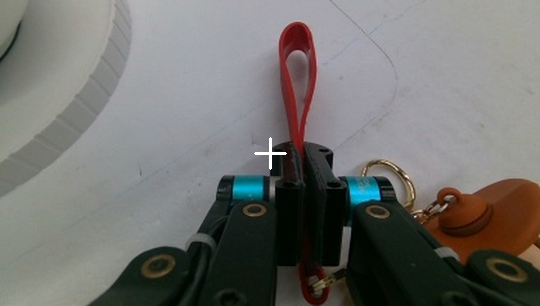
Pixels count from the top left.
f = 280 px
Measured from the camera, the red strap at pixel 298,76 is 13.2 centimetres away.
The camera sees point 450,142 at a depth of 12.2 centimetres.
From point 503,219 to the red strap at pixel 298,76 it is 9.3 centimetres.
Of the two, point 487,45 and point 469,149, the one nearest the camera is point 469,149.
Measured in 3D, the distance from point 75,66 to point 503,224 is 15.9 centimetres.
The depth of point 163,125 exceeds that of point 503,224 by 4.5 centimetres.
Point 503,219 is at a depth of 7.7 centimetres.
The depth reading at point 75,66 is 11.4 centimetres.
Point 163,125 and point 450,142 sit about 12.5 centimetres from each other.
